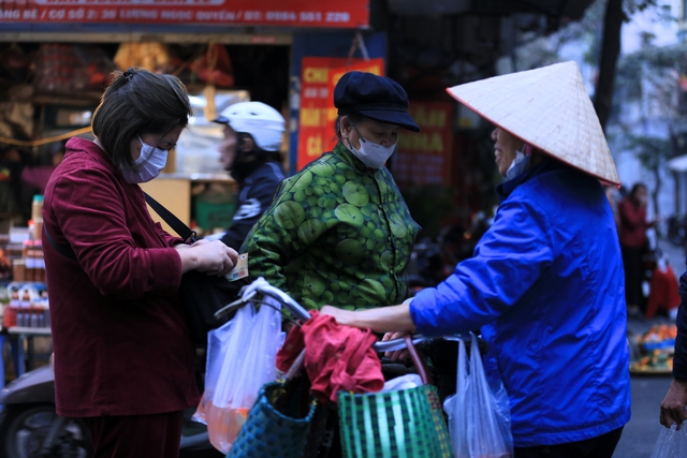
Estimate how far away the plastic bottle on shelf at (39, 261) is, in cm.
1195.3
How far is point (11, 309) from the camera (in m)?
11.266
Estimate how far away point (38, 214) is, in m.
12.508
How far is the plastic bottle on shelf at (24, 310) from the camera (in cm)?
1124.2
